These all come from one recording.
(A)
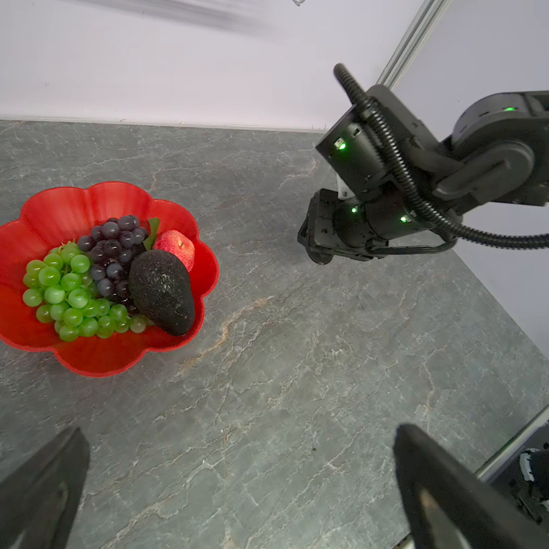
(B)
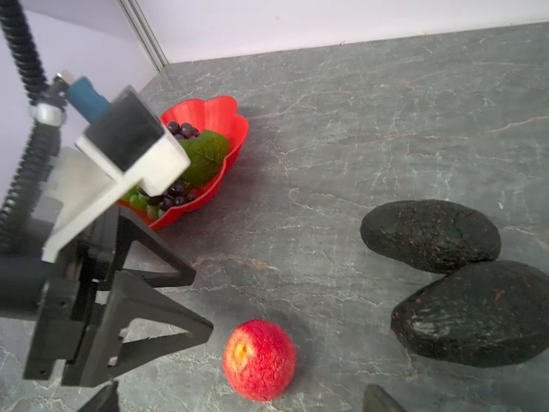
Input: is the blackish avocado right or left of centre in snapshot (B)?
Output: Right
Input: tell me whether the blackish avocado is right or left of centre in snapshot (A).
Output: Left
